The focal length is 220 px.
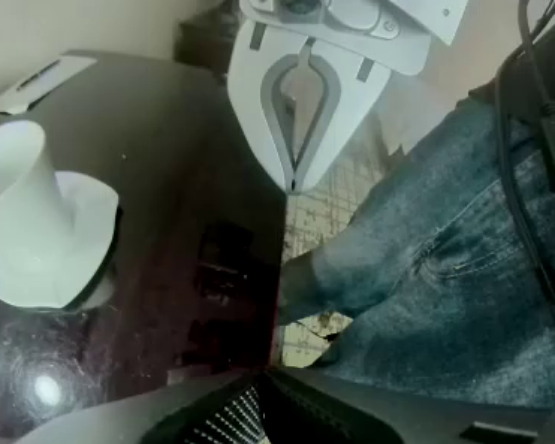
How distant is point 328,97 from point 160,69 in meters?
0.407

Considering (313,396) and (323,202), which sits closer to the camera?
(313,396)

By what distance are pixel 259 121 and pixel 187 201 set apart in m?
0.136

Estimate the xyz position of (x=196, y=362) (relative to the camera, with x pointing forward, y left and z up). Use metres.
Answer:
(0.157, 0.067, -0.116)

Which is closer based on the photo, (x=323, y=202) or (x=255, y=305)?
(x=255, y=305)

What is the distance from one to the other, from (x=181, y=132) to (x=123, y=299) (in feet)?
0.762

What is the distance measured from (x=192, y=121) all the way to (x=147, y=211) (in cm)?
16.8

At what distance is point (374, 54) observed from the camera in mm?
103

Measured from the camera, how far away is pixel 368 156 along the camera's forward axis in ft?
9.357

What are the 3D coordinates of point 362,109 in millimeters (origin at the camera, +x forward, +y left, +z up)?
(134, -54, 71)

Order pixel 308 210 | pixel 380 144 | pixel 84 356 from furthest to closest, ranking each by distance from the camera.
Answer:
pixel 380 144, pixel 308 210, pixel 84 356

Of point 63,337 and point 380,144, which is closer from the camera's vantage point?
point 63,337

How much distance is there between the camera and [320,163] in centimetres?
16.0

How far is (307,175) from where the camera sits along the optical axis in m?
0.165

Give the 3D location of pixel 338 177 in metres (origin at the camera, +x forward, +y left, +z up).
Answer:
(2.370, -0.650, 0.483)

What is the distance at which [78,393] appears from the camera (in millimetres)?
105

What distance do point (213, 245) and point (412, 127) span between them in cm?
286.3

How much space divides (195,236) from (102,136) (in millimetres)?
194

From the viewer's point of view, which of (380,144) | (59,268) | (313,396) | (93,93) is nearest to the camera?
(313,396)

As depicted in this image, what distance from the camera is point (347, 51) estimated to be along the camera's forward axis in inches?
4.19

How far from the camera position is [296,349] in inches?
44.31

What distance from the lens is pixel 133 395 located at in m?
0.124

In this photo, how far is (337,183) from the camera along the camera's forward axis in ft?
7.574
